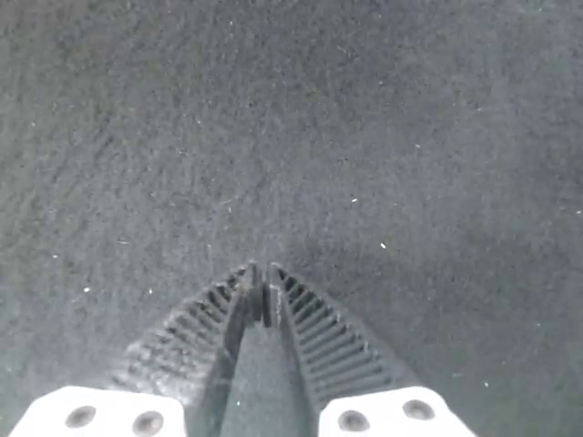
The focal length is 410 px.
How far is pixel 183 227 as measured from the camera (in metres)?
0.146

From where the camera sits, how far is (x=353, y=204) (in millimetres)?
142

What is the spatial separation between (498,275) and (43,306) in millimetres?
158

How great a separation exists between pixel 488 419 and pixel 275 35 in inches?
5.80

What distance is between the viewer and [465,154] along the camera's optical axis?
13.9 centimetres

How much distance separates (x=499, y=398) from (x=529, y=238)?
0.174ft

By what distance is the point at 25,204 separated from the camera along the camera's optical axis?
148 millimetres

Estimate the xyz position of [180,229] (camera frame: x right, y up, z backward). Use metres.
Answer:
(-0.037, -0.006, -0.146)

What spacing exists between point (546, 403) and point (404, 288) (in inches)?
2.23

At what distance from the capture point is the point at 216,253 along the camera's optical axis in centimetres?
14.4

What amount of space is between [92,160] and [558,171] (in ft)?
0.525

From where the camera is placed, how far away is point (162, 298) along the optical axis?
145 mm

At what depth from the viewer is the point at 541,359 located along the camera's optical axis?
133 millimetres

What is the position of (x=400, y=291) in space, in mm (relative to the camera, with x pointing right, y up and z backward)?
(38, -26, -139)

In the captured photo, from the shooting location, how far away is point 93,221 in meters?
0.148

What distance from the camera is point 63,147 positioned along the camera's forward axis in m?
0.151

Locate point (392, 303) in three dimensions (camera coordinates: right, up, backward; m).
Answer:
(0.036, -0.030, -0.140)

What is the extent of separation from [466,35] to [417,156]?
4.4 centimetres
